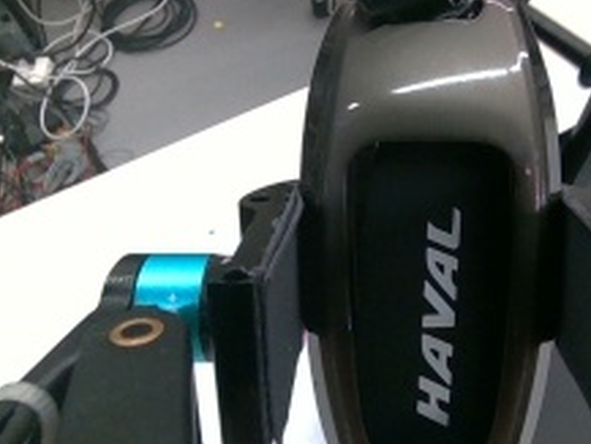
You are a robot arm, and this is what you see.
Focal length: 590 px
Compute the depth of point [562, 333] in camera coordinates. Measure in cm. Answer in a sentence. Along the camera's viewing axis, point [562, 333] is 8.2cm out.
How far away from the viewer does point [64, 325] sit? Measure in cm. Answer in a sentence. The range from the camera to point [64, 325] is 31.7cm.
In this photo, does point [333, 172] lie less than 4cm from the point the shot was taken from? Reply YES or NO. NO
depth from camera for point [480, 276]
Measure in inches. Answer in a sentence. From the lens, point [480, 276] is about 3.2in away.
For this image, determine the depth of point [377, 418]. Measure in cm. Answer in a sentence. Point [377, 418] sits 8.6cm from the camera.
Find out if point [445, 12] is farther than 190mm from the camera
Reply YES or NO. NO
